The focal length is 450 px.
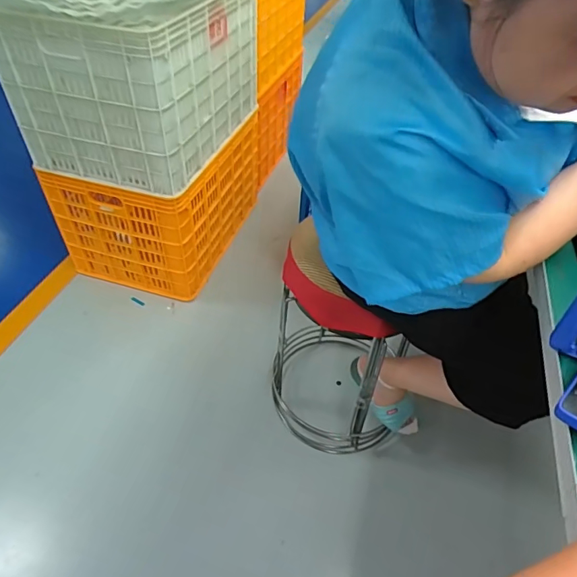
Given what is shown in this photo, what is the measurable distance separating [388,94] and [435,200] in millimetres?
109

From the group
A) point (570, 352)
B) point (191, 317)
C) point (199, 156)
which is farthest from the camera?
point (191, 317)

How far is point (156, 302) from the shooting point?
145.5 cm

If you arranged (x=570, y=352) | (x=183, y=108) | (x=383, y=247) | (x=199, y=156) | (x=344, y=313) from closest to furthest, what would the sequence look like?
(x=570, y=352), (x=383, y=247), (x=344, y=313), (x=183, y=108), (x=199, y=156)

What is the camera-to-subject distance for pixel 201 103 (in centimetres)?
120.9

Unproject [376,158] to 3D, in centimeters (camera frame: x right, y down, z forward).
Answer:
(7.8, -11.5, 40.1)

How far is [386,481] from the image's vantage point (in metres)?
1.14

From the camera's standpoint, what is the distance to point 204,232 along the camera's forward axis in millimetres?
1430

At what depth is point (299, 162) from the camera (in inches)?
20.40

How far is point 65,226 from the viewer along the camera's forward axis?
1443mm

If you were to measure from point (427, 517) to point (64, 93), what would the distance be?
53.02 inches

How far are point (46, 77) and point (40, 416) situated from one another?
83.2 centimetres

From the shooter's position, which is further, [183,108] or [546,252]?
[183,108]

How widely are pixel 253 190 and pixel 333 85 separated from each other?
4.562 feet

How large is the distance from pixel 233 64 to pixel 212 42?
0.509 ft

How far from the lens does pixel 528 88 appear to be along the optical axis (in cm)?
32.8

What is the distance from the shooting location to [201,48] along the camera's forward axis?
3.737ft

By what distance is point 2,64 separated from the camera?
108.7cm

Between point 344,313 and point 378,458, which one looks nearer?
point 344,313

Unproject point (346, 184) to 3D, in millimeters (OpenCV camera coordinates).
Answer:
(58, -104, 452)

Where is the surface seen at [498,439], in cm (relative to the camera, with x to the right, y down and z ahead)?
(51.8, 37.2, 111.7)

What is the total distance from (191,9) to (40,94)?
43.9 cm

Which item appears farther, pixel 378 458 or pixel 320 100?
pixel 378 458
